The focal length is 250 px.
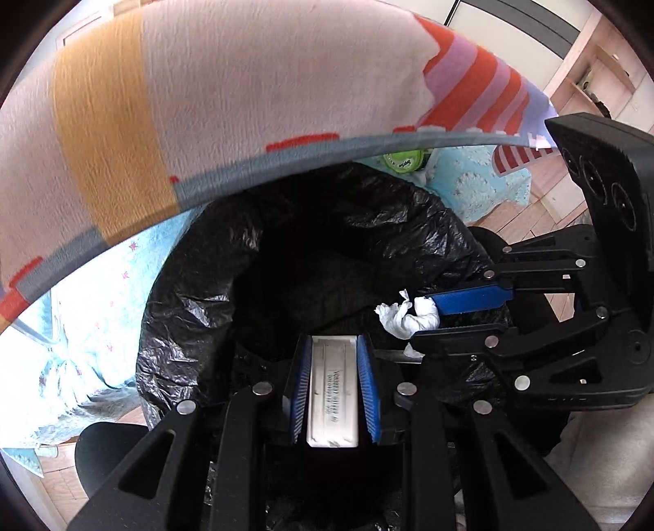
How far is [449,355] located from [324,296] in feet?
0.524

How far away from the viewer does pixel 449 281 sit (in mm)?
174

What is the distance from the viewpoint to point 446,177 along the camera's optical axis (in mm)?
446

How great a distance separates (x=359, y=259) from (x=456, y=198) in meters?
0.341

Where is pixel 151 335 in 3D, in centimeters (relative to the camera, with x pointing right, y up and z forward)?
(-8.1, -2.5, 8.8)

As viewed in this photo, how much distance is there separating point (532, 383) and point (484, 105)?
155 millimetres

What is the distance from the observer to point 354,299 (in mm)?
260

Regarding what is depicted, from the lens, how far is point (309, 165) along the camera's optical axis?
3.14 inches

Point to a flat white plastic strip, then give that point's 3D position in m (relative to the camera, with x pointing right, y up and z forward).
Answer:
(333,392), at (0.000, -0.052, 0.106)

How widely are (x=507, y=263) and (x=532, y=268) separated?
1.9 cm

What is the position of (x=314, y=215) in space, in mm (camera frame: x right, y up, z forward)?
(-15, 49, 189)

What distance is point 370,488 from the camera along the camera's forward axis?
0.123m

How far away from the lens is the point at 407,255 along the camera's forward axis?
191 millimetres

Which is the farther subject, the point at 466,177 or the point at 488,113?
the point at 466,177

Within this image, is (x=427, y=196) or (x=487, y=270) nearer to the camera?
(x=487, y=270)

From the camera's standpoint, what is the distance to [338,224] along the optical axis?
0.199m

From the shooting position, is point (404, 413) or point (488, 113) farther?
point (488, 113)

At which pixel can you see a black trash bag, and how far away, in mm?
(311, 253), 222 mm

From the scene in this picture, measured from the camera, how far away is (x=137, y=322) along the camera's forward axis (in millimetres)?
222
